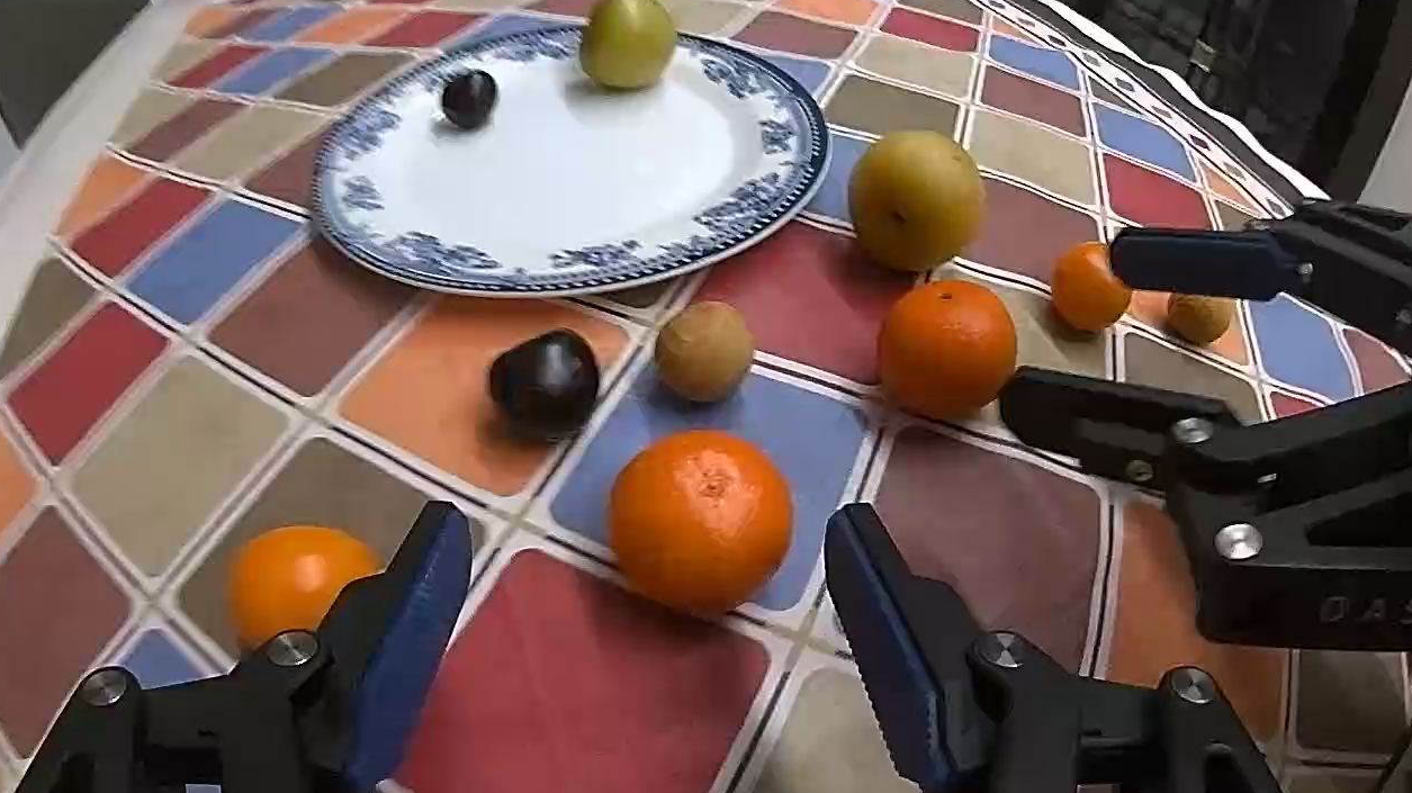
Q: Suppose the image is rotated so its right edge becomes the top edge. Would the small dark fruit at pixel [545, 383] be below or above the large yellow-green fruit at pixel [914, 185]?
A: below
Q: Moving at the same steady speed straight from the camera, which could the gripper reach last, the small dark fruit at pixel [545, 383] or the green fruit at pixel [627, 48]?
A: the green fruit
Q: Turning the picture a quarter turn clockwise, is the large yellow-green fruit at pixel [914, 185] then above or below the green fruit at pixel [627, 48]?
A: below
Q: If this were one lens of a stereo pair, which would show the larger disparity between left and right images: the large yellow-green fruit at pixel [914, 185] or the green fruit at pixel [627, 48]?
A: the large yellow-green fruit
